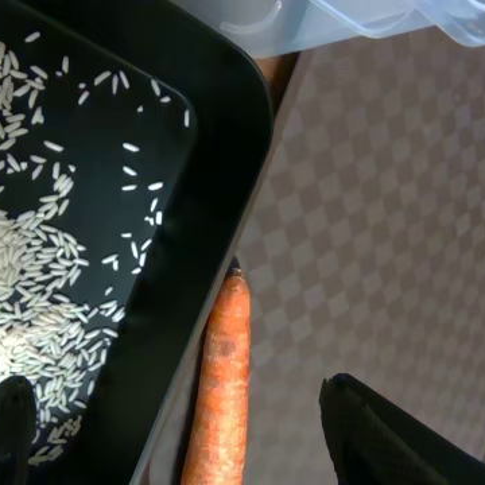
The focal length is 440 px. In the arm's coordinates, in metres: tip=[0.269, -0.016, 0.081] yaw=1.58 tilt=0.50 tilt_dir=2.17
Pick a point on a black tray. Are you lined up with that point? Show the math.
Black tray: at (147, 33)
Spot straight below the gripper: (84, 290)
Error right in the image ≈ 0.018 m
Error up in the image ≈ 0.093 m
Image right, in the arm's axes = (cos(yaw), sin(yaw)) = (cos(1.58), sin(1.58)) = (-0.009, 1.000)
Image up, in the arm's axes = (-sin(yaw), cos(yaw)) = (-1.000, -0.009)
Move = error right * image right + error up * image up = 0.018 * (-0.009, 1.000) + 0.093 * (-1.000, -0.009) = (-0.093, 0.017) m
Target = tip + move = (0.269, -0.016) + (-0.093, 0.017) = (0.176, 0.001) m
Length of the move = sqrt((-0.093)^2 + 0.017^2) = 0.095 m
Lined up (within 0.02 m)? 0.095 >= 0.02, so no
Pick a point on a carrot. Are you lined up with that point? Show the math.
Carrot: at (213, 464)
Spot straight below the gripper: (84, 290)
Error right in the image ≈ 0.048 m
Error up in the image ≈ -0.077 m
Image right, in the arm's axes = (cos(yaw), sin(yaw)) = (cos(1.58), sin(1.58)) = (-0.009, 1.000)
Image up, in the arm's axes = (-sin(yaw), cos(yaw)) = (-1.000, -0.009)
Move = error right * image right + error up * image up = 0.048 * (-0.009, 1.000) + (-0.077) * (-1.000, -0.009) = (0.077, 0.049) m
Target = tip + move = (0.269, -0.016) + (0.077, 0.049) = (0.346, 0.033) m
Length of the move = sqrt(0.077^2 + 0.049^2) = 0.091 m
Lined up (within 0.02 m)? 0.091 >= 0.02, so no
